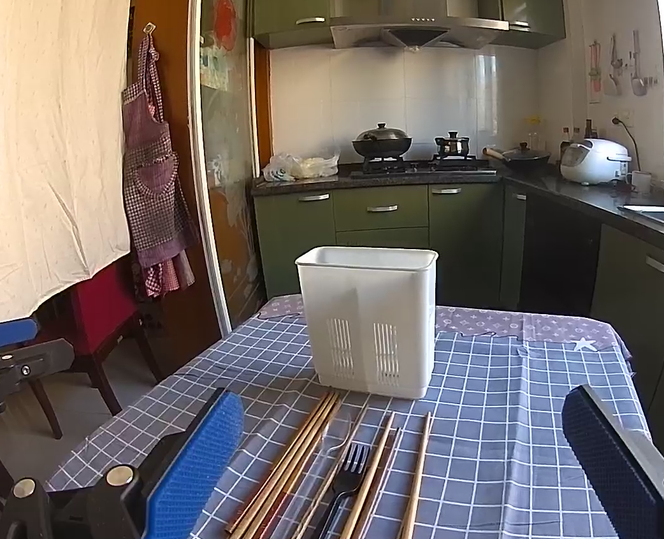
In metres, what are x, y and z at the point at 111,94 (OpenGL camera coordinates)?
(-0.847, 0.644, -1.194)

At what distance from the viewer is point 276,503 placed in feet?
0.978

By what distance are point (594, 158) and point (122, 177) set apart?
192.8 centimetres

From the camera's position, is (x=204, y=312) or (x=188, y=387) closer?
(x=188, y=387)

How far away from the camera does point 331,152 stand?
237.7 cm

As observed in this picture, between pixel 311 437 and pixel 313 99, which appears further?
pixel 313 99

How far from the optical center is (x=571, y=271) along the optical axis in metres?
1.215

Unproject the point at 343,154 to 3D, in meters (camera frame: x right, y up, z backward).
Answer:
(0.060, 0.714, -2.377)

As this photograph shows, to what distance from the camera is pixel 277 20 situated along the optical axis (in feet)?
5.928

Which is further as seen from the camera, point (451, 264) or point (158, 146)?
point (451, 264)

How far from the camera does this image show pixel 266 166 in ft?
7.379

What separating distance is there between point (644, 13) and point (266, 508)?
2.127m

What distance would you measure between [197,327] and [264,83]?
1482 millimetres

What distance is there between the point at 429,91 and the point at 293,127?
0.877 m

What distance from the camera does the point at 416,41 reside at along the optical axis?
193.4cm

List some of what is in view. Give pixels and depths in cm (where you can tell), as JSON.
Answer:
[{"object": "white sheet", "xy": [38, 120]}, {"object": "stove", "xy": [420, 165], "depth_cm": 204.0}, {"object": "steel hood", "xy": [414, 12], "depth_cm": 180.6}, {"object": "checked apron", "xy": [153, 184], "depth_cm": 132.9}]

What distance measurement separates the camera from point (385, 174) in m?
1.959

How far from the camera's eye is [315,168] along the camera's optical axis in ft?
6.963
